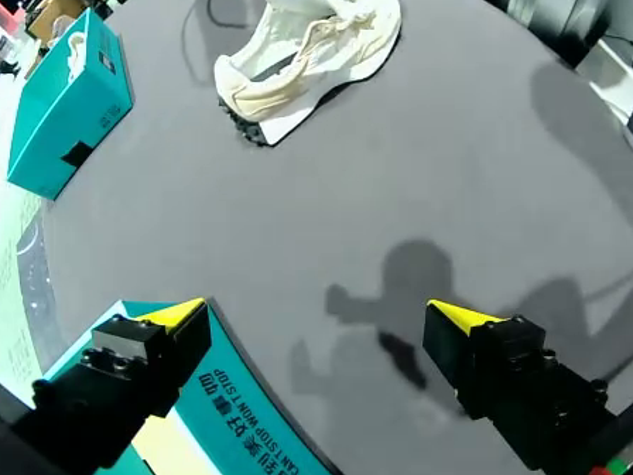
Along the viewing direction, how far away is the sneaker at [307, 43] (m)? Reply in plain English.
=> Maybe 0.265 m.
Determine whether point [351, 378] is positioned farther from the camera than point [223, 433]. Return a boolean.
=> True
Please tell me the depth of point [510, 197] as seen from the camera. Report lengths in m. Reply in plain English.
=> It's about 0.283 m away.
Which one's nearer, point [390, 434] or point [328, 82]? Reply in plain English.
=> Point [390, 434], by the look of it.
Point [502, 40] from the sneaker at [307, 43], distance (m)? Reply in plain English.
=> They're about 0.305 m apart.
